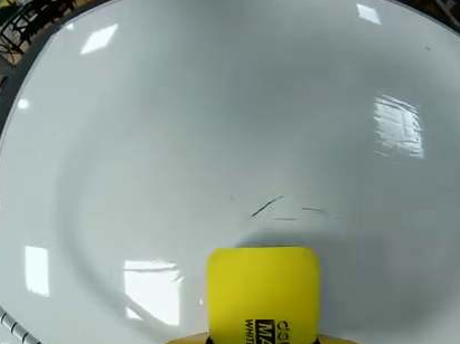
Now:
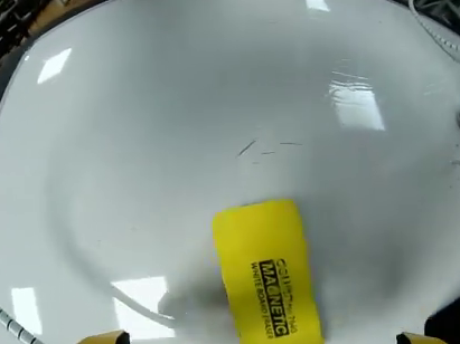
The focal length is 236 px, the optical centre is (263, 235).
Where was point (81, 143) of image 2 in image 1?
[85, 161]
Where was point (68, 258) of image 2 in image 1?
[65, 283]
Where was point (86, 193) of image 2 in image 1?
[85, 222]
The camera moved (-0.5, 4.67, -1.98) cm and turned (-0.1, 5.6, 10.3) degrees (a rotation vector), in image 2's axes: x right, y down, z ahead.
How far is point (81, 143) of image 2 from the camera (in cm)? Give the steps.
Same point in image 1: (85, 161)
Lens distortion: too large to triangulate
Depth by eye ≈ 14.2 cm
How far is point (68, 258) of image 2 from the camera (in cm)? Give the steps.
Same point in image 1: (65, 283)
Lens distortion: too large to triangulate
Depth by eye ≈ 13.6 cm
